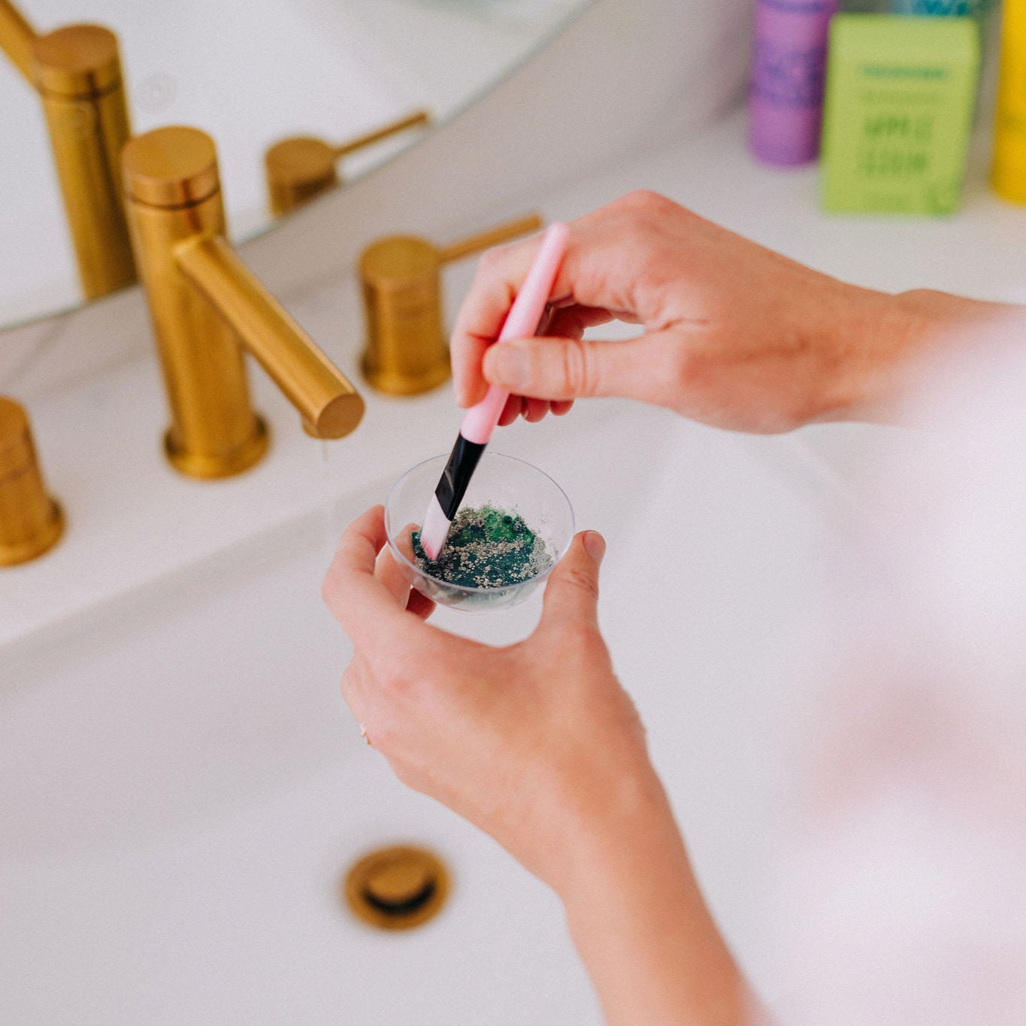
Estimate the gold drain stopper's real width, not how big it looks in the image. I need it in cm. Number only.
5.4
Tell me how wide the clear glass dish is. I need it in cm. Number only.
7.2
Planning a pinch grasp on the green product box: how wide is it (cm)? Number only.
8.2
For this image, determine the depth of the clear glass dish. I need it in cm. Number only.
95.9
Which has the larger depth value, the gold drain stopper or the cosmetic brush?
gold drain stopper
